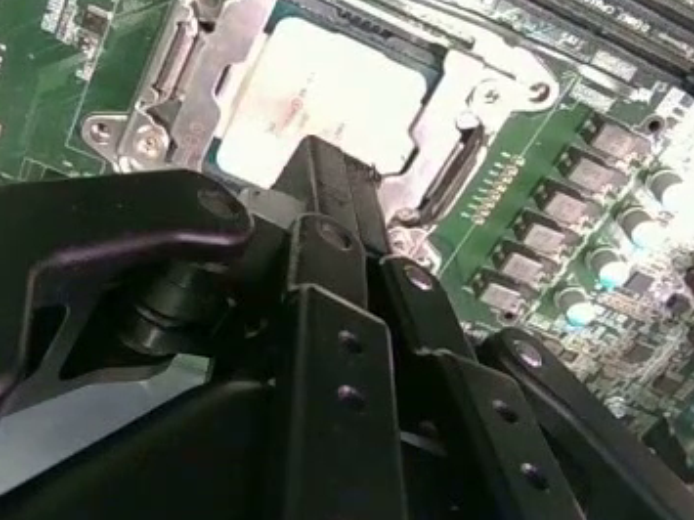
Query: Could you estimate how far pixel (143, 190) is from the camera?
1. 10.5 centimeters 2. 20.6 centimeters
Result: 1.
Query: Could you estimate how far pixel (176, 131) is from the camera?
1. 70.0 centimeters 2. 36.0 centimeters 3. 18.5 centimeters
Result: 3.
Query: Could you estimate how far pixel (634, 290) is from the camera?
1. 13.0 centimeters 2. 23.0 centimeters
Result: 2.
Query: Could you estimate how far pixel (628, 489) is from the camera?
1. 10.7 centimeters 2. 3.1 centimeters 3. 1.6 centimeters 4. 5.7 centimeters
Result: 1.
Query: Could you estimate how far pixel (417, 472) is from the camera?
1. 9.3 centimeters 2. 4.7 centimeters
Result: 1.
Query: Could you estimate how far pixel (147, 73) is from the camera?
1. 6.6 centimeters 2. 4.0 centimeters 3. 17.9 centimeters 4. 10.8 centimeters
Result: 3.
